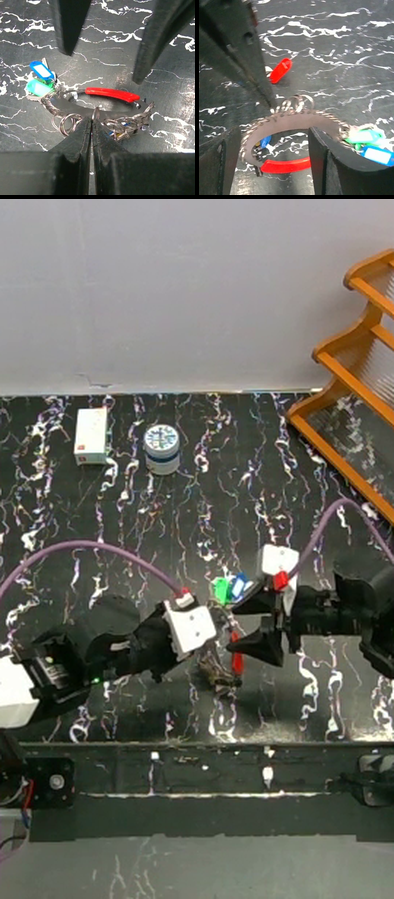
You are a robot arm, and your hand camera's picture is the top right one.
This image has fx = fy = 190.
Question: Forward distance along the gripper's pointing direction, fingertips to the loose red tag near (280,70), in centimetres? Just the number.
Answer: 15.9

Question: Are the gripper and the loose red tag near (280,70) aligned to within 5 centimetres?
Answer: no

